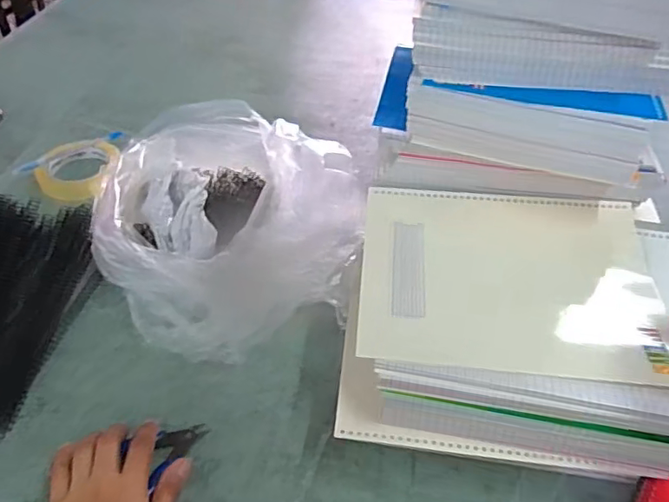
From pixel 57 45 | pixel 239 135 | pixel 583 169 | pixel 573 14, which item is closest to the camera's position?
pixel 573 14

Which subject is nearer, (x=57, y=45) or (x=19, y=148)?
(x=19, y=148)

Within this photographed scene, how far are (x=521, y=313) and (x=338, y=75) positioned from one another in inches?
22.99

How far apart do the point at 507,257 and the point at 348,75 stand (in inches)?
20.97

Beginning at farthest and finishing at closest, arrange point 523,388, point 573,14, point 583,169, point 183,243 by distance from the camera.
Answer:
point 183,243 > point 583,169 > point 573,14 > point 523,388

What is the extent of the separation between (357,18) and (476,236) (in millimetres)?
800

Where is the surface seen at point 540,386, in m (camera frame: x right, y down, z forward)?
(0.150, 0.098, 0.408)

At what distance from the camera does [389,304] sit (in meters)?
0.46

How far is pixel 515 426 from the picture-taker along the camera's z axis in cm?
42.9

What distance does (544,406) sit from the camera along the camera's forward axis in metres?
0.41

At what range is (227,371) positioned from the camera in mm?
536

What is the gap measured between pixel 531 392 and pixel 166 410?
316mm

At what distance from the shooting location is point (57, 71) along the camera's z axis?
913mm

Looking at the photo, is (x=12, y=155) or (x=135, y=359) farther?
(x=12, y=155)

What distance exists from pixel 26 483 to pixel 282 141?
40.9 centimetres

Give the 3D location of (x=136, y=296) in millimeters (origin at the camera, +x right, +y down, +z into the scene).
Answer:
(-201, 46, 567)

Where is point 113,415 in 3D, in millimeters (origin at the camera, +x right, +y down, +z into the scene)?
(-199, 148, 502)

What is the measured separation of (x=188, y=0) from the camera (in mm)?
1172

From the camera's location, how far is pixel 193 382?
523 mm

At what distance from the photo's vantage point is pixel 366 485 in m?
0.46

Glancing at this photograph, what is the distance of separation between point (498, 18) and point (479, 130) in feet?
0.31

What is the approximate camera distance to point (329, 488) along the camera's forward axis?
46.0cm
